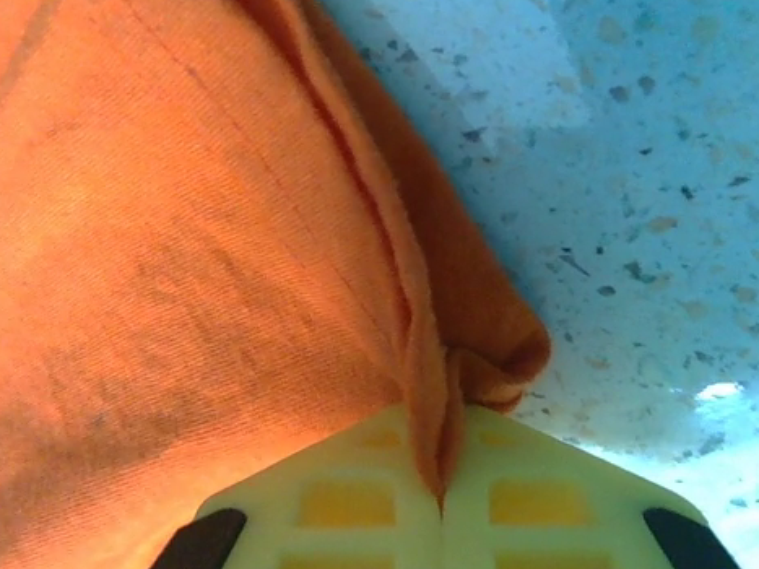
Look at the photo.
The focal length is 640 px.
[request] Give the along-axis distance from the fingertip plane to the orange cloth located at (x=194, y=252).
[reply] Approx. 1.8 centimeters
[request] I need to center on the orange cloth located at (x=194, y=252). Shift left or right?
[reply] Left
